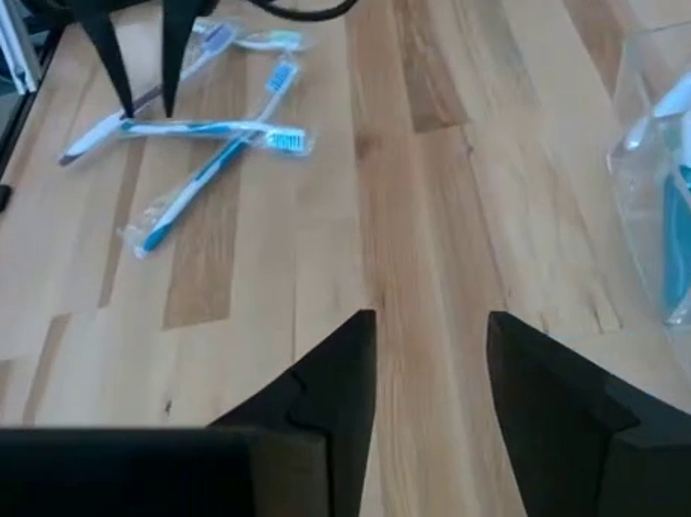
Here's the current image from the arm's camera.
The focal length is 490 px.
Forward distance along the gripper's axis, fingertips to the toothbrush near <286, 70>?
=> 33.2 centimeters
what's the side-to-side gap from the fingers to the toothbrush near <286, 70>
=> left 9.3 centimeters
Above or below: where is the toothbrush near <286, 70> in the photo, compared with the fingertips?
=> above
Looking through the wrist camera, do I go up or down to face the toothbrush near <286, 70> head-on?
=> up
